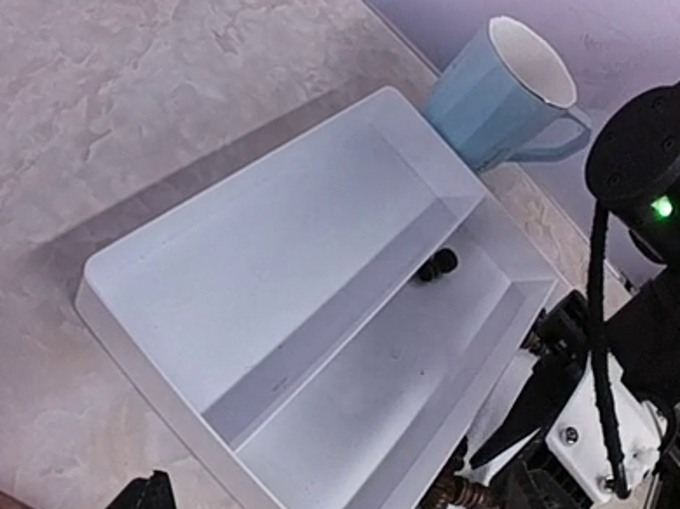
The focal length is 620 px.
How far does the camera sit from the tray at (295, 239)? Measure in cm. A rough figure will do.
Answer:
36 cm.
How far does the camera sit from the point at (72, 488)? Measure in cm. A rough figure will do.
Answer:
23 cm.
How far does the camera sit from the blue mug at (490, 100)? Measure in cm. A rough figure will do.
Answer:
39 cm.
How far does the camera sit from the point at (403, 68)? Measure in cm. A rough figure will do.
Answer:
51 cm.
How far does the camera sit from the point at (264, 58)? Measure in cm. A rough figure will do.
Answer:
42 cm.
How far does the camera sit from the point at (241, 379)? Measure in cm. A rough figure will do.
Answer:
30 cm.
